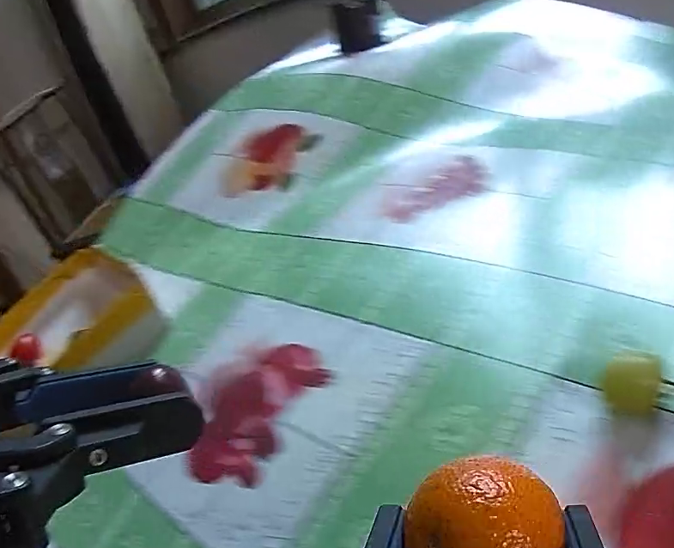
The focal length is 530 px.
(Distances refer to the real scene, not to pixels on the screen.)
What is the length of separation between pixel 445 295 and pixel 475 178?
0.403 feet

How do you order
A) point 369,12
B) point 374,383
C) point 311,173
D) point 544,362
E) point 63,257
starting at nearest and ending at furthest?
point 544,362 < point 374,383 < point 311,173 < point 369,12 < point 63,257

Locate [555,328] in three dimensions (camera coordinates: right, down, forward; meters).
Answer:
(0.097, 0.023, 0.222)

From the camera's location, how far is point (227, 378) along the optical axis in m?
0.284

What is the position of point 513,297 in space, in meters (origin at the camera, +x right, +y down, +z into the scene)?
(0.085, 0.010, 0.248)

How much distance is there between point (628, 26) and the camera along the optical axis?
477mm

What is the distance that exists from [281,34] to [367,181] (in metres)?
1.532

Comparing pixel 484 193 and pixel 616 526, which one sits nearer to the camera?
pixel 616 526

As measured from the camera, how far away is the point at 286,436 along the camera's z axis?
0.234 m

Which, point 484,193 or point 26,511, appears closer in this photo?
point 26,511

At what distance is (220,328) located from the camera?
0.326m

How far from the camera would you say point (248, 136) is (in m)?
0.509

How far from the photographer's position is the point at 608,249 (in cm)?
25.1

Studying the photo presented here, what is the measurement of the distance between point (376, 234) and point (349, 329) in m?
0.087

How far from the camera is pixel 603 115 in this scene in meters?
0.380

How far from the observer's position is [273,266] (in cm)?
35.9

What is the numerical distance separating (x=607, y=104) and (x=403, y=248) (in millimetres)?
240

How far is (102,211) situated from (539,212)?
1787 mm

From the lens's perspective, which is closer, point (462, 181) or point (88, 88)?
point (462, 181)

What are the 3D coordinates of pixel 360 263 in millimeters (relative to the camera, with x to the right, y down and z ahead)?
(14, -6, 320)

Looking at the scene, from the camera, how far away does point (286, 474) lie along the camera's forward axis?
21.6cm

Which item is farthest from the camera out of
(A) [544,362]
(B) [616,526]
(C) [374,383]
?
(C) [374,383]

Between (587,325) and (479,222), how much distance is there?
0.111 meters
